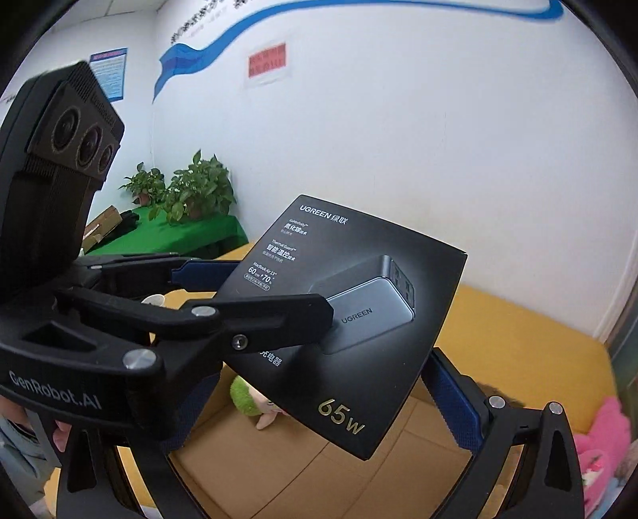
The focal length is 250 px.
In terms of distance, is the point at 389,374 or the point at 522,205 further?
the point at 522,205

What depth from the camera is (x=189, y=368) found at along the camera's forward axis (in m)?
0.046

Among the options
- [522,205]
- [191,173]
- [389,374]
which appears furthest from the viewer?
[191,173]

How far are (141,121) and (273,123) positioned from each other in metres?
1.720

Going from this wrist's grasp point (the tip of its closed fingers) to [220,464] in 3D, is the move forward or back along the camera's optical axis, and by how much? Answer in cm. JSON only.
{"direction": "forward", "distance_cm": 12.9}

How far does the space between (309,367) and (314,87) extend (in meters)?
0.897

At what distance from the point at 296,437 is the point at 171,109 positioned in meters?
2.007

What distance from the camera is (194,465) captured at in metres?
0.248

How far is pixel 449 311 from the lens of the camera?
0.566 metres

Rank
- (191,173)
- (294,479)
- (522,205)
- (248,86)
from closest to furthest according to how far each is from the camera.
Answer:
(294,479), (522,205), (248,86), (191,173)

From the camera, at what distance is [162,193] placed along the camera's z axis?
1.661m

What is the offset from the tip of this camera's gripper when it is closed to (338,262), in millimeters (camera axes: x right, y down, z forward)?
(7, -43, -27)

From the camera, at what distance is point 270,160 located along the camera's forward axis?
0.927 meters

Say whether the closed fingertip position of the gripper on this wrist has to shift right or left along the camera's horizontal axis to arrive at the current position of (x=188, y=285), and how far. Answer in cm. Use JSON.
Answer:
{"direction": "left", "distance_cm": 6.9}

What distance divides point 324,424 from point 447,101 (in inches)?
28.84

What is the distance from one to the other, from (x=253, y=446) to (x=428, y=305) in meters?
0.344

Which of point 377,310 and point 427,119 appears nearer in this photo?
point 377,310

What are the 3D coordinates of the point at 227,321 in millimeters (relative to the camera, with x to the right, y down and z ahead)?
(-24, 12, 62)

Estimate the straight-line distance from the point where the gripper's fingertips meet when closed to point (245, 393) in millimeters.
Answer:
235

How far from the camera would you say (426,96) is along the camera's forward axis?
0.489 meters

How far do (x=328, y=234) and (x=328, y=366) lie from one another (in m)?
0.057

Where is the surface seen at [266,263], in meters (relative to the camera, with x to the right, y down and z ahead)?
(-0.024, -0.006, 0.109)

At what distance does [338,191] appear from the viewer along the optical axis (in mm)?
810

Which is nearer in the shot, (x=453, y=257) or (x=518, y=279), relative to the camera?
(x=453, y=257)

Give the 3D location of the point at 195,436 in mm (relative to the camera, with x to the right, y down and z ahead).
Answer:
(-195, 252, 291)

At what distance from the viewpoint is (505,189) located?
478 mm

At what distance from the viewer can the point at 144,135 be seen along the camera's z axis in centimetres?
151.8
